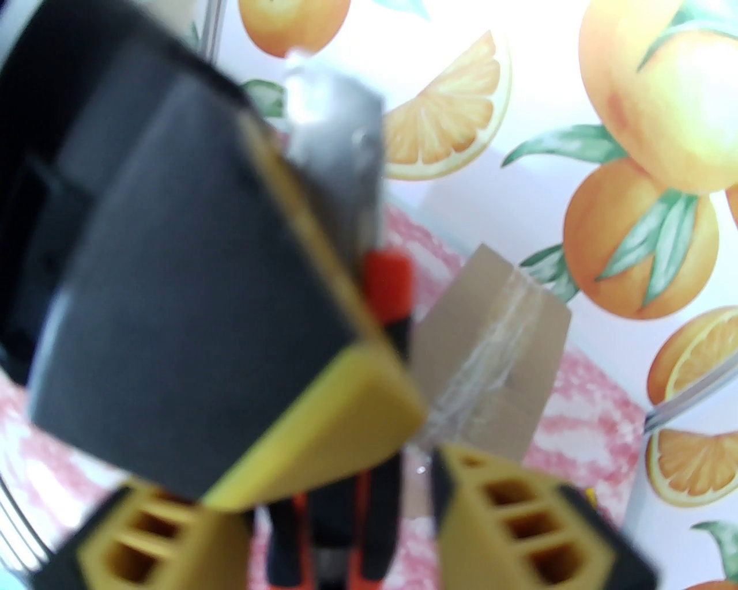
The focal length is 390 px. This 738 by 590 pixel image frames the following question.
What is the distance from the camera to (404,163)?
61.2 cm

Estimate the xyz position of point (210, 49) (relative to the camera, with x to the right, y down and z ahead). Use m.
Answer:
(-0.299, -0.501, 0.688)

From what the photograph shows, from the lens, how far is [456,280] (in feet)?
1.11

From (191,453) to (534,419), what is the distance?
29.8 centimetres

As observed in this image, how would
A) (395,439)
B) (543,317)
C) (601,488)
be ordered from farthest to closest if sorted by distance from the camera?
(601,488)
(543,317)
(395,439)

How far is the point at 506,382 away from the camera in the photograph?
27.9 centimetres

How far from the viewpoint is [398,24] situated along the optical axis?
18.49 inches

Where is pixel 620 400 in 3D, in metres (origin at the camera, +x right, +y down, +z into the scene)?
(0.487, 0.220, 0.515)

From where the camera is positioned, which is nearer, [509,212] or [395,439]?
[395,439]

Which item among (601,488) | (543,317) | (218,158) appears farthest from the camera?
(601,488)

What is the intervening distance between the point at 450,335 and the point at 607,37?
418mm

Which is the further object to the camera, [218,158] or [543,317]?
[543,317]

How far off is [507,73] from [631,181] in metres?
0.22

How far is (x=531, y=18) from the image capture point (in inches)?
13.97

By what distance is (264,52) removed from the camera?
0.64 m

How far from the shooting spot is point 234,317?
0.128 ft

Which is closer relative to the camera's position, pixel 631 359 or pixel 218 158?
pixel 218 158

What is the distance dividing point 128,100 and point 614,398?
729mm

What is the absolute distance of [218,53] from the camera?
0.70 metres

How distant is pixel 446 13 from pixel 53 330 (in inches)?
22.11

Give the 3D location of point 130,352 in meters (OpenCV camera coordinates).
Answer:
(-0.025, 0.009, 0.039)

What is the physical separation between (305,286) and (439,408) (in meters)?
0.24

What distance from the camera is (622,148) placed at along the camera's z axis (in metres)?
0.38
